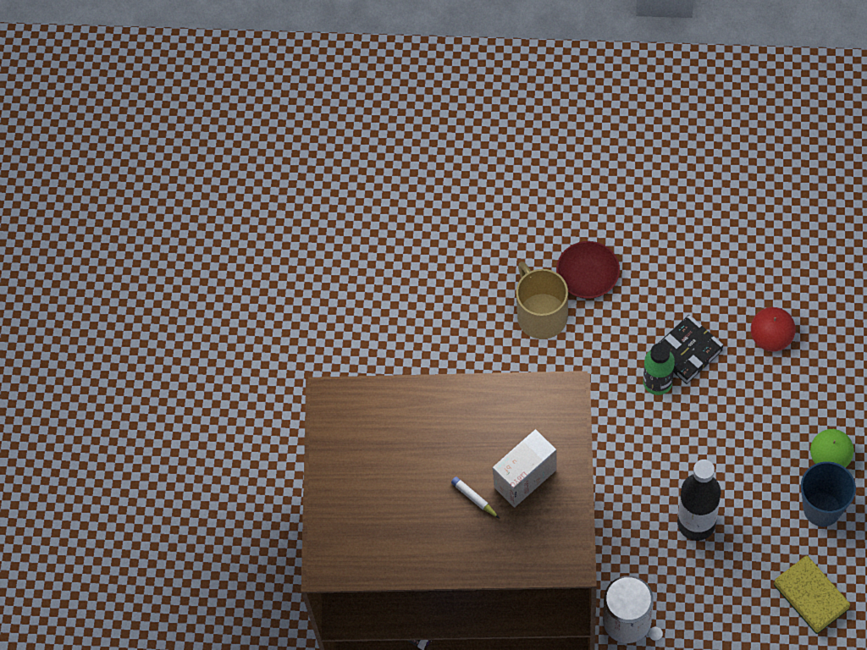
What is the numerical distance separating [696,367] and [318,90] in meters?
0.822

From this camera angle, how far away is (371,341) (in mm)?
3901

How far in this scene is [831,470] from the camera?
368.7cm

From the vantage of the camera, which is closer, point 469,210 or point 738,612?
point 738,612

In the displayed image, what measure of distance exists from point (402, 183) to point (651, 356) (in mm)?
560

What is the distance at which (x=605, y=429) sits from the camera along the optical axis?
381.5cm

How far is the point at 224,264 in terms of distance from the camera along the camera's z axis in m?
3.973

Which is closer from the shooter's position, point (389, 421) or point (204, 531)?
point (389, 421)

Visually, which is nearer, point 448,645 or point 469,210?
point 448,645

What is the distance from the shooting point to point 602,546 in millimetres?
3734

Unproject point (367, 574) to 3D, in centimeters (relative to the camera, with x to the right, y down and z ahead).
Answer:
(-8.9, 33.9, 326.0)

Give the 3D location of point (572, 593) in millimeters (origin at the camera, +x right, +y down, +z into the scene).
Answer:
(201, 388, 3465)

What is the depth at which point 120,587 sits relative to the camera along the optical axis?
374.7 centimetres

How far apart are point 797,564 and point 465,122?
3.120 feet

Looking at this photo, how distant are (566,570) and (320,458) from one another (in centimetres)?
37.8

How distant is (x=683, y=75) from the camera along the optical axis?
160.53 inches

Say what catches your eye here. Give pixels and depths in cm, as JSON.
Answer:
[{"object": "bottle", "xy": [699, 503], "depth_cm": 359.4}, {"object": "mug", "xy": [541, 302], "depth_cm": 391.0}]

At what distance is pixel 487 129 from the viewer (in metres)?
4.054
